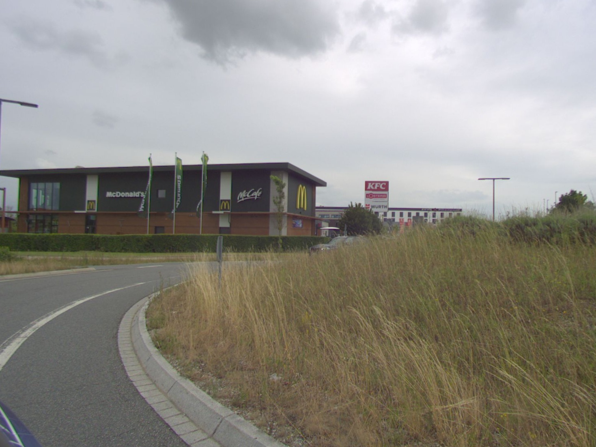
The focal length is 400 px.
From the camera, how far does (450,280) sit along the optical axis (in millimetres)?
5981

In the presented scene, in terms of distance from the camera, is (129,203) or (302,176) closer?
(302,176)

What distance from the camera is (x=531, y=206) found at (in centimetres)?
862

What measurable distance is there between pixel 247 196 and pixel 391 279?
4013 cm

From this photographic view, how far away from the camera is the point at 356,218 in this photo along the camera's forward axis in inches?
2355

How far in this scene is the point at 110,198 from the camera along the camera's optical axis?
52341mm

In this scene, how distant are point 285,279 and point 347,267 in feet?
5.03

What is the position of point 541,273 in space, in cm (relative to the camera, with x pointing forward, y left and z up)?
(583, -365, -73)

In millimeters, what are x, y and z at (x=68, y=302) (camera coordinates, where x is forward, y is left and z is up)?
(9361, 5062, -1688)

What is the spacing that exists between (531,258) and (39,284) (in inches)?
548

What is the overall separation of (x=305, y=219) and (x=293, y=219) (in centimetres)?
192

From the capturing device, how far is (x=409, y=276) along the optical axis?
22.9 feet

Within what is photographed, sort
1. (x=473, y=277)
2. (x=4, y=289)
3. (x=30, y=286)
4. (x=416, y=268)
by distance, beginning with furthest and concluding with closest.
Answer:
(x=30, y=286) → (x=4, y=289) → (x=416, y=268) → (x=473, y=277)

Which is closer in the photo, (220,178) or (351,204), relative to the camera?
(220,178)

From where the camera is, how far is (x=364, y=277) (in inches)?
298

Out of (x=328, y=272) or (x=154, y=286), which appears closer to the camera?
(x=328, y=272)

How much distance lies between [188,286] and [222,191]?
37.3m

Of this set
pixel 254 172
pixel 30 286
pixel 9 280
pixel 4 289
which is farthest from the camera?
pixel 254 172

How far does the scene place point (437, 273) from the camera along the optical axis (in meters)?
6.53

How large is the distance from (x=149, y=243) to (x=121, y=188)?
2080 centimetres

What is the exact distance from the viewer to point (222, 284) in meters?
11.1

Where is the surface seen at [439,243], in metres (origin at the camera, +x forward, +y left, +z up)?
(9.43, -3.37, -0.46)

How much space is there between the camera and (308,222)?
5492cm
